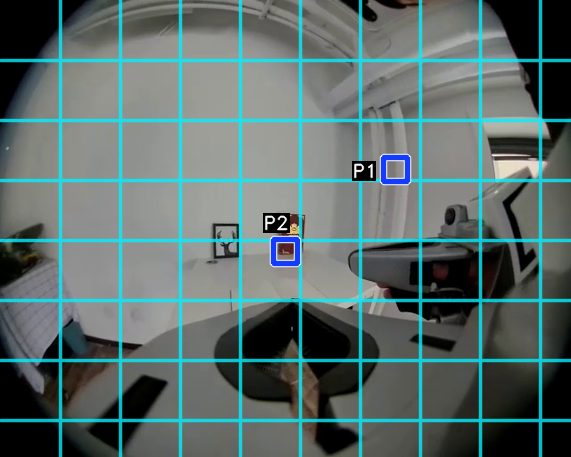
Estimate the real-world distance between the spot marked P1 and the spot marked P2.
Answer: 0.941 m
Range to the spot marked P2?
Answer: 0.888 m
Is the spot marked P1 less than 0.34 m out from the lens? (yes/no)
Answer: no
